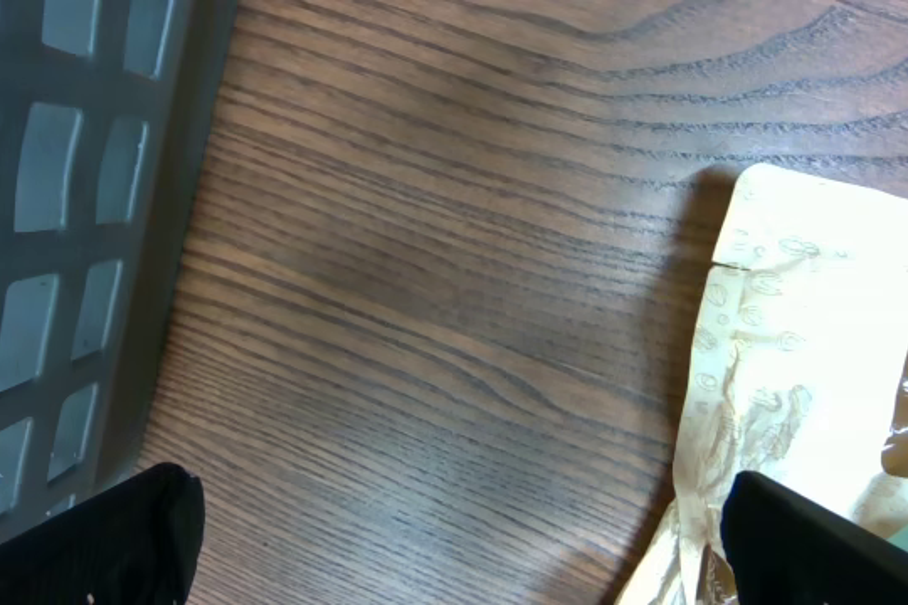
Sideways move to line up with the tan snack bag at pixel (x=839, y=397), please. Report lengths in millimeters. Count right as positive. 88
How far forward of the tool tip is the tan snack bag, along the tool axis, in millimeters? 30
